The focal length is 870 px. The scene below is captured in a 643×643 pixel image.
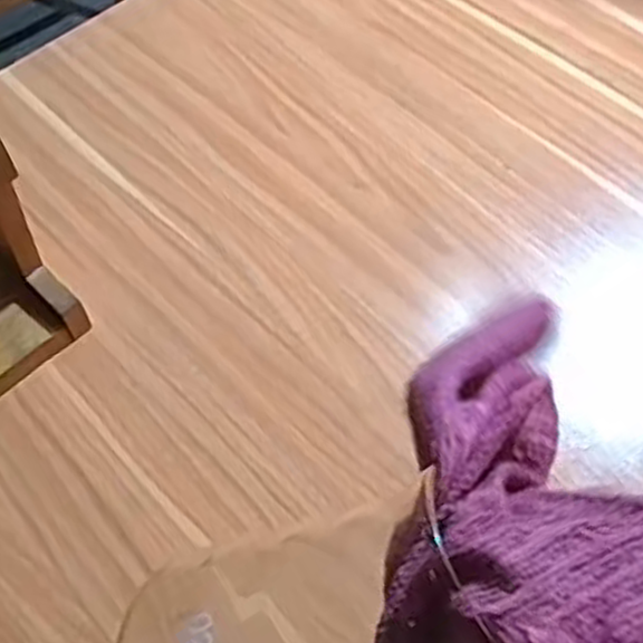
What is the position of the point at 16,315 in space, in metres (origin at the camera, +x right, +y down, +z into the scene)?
(-0.234, -0.005, 0.656)

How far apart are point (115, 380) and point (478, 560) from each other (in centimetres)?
47.8

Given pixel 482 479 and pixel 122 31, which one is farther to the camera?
pixel 122 31

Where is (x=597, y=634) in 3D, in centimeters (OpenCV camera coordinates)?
(6.3, 7.2, 20.0)

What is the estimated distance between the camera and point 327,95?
31.85 inches

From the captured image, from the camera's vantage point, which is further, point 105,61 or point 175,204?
point 105,61

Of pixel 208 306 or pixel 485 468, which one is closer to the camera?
pixel 485 468

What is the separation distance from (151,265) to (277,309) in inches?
4.56

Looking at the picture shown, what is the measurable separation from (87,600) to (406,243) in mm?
365

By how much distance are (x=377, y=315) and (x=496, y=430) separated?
430 mm

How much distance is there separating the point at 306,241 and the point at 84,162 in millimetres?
222

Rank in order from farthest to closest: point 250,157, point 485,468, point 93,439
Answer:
point 250,157, point 93,439, point 485,468

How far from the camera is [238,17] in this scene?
0.867 meters

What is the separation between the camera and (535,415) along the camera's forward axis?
277mm

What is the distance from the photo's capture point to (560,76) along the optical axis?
808mm

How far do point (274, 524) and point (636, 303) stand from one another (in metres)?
0.330

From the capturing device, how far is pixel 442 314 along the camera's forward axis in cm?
67.1

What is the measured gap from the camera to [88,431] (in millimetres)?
631

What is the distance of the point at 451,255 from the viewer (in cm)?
70.8

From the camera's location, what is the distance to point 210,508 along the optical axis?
59.6 centimetres

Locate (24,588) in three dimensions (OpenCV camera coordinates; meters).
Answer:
(-0.197, 0.177, 0.568)

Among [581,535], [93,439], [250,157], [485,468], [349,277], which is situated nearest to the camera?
[581,535]

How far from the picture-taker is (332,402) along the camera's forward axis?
2.086ft
